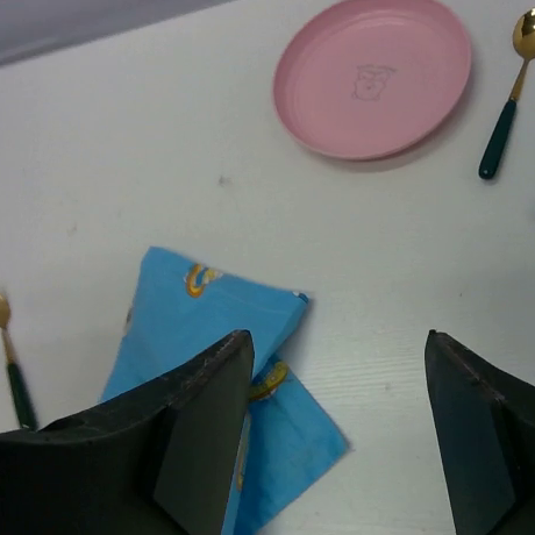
From the camera's perspective, does the hand sit right or left of the plate @ (x=372, y=75)? -> left
Would advancing the gripper 50cm along its pointing direction carry the fingertips beyond the point level with the plate @ (x=372, y=75)? True or false? -> true
